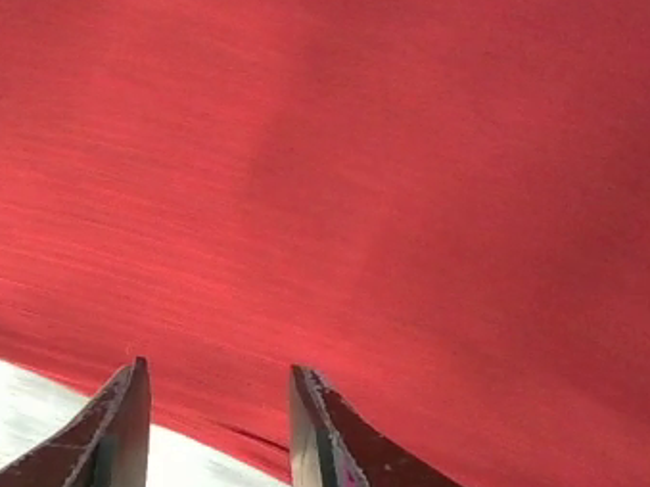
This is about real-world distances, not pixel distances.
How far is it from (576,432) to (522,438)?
0.013m

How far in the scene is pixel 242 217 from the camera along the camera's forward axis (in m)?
0.212

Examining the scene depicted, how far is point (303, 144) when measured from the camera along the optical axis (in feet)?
0.663

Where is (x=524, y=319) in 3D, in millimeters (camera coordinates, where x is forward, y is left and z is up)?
(192, -49, -19)

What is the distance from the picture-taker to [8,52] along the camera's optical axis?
9.07 inches

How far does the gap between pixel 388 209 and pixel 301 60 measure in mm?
45

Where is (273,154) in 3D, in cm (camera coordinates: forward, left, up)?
(20.5, 1.5, 2.4)

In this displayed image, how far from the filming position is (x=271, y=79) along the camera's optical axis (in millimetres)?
201

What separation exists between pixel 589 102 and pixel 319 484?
0.392 feet

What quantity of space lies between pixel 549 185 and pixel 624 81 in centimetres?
2.7

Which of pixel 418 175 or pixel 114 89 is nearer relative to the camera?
pixel 418 175

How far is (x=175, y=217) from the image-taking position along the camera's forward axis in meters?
0.219

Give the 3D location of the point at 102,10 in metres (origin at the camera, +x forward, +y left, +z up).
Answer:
(0.215, 0.065, 0.068)

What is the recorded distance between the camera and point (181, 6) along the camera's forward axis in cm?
20.6

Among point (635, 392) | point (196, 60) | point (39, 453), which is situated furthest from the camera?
point (196, 60)

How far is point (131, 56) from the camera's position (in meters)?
0.214

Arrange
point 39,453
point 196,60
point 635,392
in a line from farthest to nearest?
point 196,60
point 635,392
point 39,453

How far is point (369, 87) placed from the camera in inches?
7.64

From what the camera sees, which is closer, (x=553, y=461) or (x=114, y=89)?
(x=553, y=461)

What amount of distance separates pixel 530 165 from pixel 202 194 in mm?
88

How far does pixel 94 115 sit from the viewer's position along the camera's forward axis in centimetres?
22.3

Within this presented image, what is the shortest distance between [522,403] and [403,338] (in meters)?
0.034
